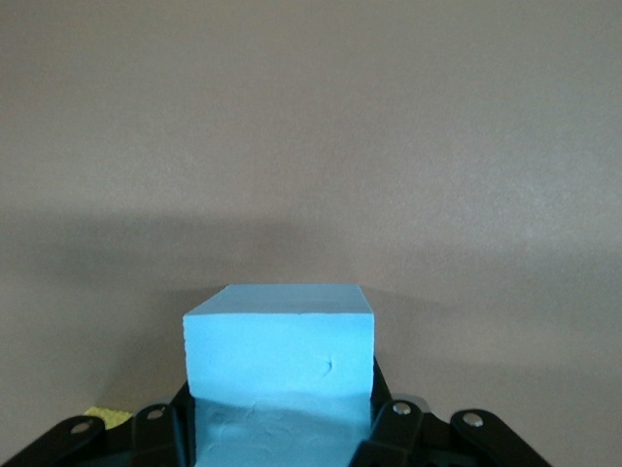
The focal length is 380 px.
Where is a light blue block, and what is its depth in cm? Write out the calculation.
Location: (279, 355)
Opposite edges: (188, 375), (372, 375)
Apparent size = 372 - 188 = 184 px
Actual size ≈ 5.7 cm
Depth = focal length × actual size / apparent size = 380 × 5.7 / 184 = 11.8 cm
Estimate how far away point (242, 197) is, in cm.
17.3
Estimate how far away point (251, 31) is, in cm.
17.2
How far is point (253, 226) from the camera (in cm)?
17.3
